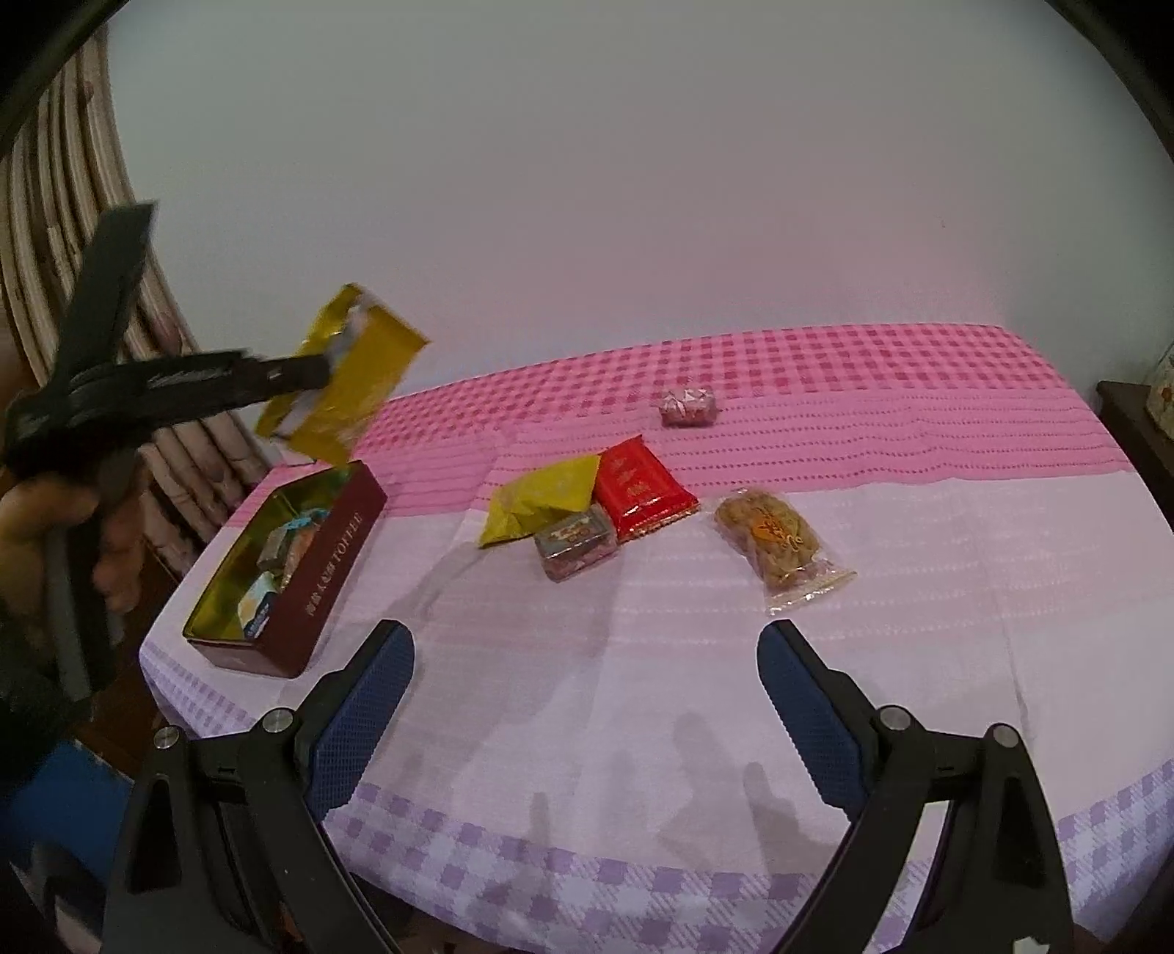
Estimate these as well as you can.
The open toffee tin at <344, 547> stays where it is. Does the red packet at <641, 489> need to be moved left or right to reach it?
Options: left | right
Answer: left
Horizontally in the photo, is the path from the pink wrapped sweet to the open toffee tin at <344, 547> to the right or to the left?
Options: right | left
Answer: left
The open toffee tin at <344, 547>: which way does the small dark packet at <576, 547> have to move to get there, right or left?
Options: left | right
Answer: left
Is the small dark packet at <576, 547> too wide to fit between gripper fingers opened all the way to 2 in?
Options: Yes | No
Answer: No
